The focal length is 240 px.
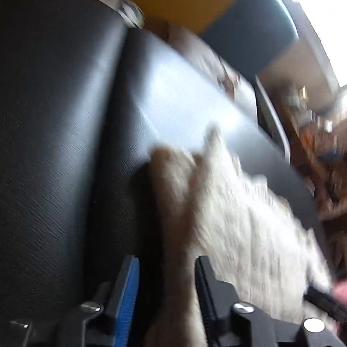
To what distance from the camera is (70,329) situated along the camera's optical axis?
0.057m

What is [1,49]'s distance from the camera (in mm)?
132

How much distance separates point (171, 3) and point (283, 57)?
902 millimetres

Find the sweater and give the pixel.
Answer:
(241,222)

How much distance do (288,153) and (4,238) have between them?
907mm

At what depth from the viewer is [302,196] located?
24.43 inches

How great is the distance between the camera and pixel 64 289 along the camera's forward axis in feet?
0.341

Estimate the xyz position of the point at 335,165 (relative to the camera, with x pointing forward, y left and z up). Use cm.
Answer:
(210.7, -169.7, 12.4)

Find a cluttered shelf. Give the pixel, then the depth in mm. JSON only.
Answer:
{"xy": [327, 145], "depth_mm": 1588}

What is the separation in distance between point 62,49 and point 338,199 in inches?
89.70

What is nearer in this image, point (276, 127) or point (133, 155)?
point (133, 155)

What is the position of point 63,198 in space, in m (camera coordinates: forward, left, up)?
(0.129, 0.064, -0.013)

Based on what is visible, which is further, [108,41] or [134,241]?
[108,41]

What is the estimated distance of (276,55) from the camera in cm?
99.2

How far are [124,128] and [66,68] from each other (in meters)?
0.073

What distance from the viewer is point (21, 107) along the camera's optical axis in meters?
0.131

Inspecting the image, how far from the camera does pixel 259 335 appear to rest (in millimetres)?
56

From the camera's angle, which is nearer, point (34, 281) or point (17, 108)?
point (34, 281)

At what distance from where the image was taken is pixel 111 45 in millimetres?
236
